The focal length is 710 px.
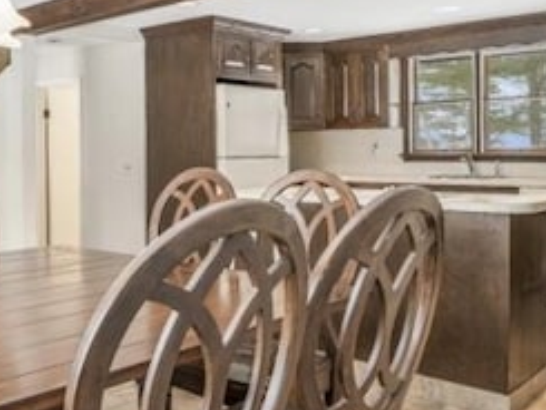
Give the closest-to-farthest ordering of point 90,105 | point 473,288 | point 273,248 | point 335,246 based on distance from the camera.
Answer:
point 273,248, point 335,246, point 473,288, point 90,105

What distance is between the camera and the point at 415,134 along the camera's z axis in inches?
258

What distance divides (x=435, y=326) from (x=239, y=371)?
1301 millimetres

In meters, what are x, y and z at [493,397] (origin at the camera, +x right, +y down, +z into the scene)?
(0.94, 0.84, 3.41)

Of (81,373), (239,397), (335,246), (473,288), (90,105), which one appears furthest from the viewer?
(90,105)

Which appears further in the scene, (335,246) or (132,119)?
(132,119)

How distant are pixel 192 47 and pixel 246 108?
619 mm

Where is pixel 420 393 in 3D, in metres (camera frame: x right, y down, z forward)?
(0.67, 0.89, 3.64)

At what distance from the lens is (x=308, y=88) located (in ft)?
21.8

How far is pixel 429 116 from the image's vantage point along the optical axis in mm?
6504

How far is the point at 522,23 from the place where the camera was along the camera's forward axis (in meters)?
5.82

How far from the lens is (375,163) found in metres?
6.79

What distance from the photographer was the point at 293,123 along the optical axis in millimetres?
6613

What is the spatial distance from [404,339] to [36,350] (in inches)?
32.5

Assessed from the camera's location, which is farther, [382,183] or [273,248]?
[382,183]

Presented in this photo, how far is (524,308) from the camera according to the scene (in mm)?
3535

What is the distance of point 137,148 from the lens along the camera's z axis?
19.2 ft

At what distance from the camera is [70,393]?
90 cm

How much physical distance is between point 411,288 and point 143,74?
4437mm

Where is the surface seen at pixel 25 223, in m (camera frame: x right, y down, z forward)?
(-1.89, 0.15, 5.18)

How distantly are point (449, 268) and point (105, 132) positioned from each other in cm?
357

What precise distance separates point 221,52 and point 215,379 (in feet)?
14.8

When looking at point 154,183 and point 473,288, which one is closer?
point 473,288
